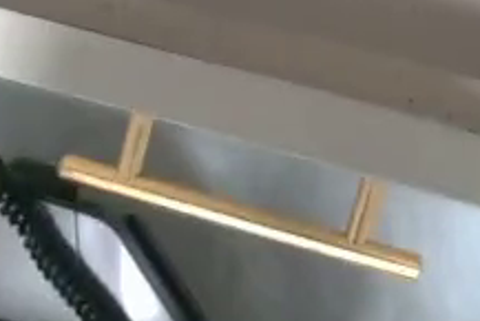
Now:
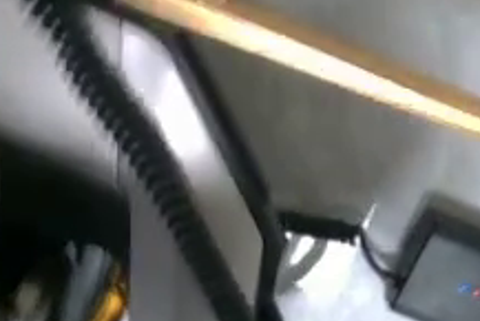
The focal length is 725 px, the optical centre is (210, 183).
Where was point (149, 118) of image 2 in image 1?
[104, 289]
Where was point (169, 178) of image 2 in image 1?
out of view
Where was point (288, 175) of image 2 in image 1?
out of view
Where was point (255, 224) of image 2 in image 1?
out of view
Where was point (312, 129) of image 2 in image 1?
[266, 296]
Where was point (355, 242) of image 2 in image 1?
out of view
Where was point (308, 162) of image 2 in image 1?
out of view
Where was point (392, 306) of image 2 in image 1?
out of view
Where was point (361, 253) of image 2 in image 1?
out of view
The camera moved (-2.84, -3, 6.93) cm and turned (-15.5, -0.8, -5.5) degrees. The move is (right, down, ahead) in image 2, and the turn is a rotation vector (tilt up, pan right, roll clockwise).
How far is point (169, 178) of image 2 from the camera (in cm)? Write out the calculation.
Same point in image 1: out of view, so can't triangulate
Depth by eye ≈ 44.2 cm
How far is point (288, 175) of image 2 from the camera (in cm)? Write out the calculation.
Same point in image 1: out of view, so can't triangulate
Depth by eye ≈ 67.9 cm
